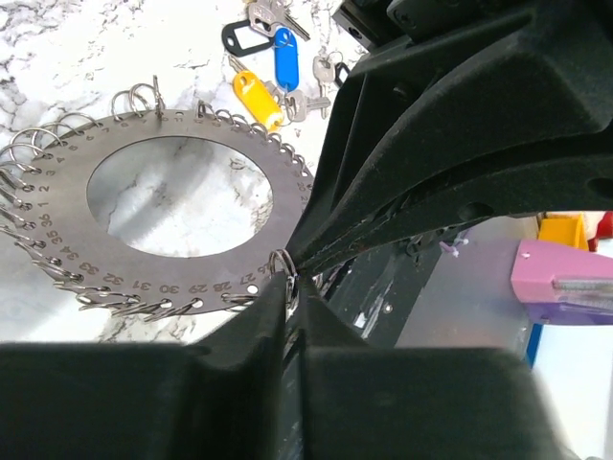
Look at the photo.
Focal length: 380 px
the blue tag located at [285, 48] left-right relation to gripper	left
lateral correction for the yellow tag located at [250, 90]	left
forward gap from fingertips along the gripper's pointing direction to the yellow tag located at [250, 90] (cm)	17.3
forward TCP travel left to the blue tag located at [285, 48] (cm)	22.1
